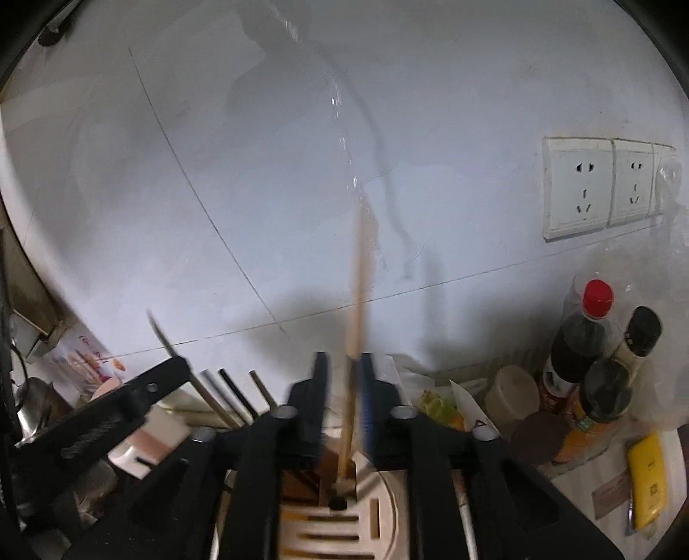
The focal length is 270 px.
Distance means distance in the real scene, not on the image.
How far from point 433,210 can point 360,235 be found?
54 millimetres

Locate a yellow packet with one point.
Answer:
[648, 478]

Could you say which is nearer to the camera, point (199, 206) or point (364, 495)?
point (364, 495)

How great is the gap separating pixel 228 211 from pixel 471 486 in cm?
20.5

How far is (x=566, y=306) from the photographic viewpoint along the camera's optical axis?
0.699 ft

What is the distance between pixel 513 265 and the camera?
0.623 ft

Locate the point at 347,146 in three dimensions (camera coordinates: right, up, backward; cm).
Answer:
(0.1, 9.0, -14.6)

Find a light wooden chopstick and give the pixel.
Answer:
(360, 293)

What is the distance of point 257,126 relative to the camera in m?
0.138

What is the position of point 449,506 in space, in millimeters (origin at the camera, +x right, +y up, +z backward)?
(23, -47, -41)

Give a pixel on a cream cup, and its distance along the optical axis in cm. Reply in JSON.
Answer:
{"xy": [513, 396], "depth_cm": 24.8}

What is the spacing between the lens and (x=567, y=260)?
0.180 metres

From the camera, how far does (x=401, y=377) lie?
10.34 inches

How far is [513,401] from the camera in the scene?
245 millimetres

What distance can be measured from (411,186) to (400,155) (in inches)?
0.87

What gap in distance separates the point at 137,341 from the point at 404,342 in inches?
14.15

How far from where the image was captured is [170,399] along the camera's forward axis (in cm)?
40.3

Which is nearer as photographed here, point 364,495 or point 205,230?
point 364,495

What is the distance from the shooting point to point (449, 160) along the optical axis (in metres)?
0.146

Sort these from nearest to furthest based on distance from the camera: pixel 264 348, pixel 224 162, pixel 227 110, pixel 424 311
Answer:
pixel 227 110, pixel 224 162, pixel 424 311, pixel 264 348
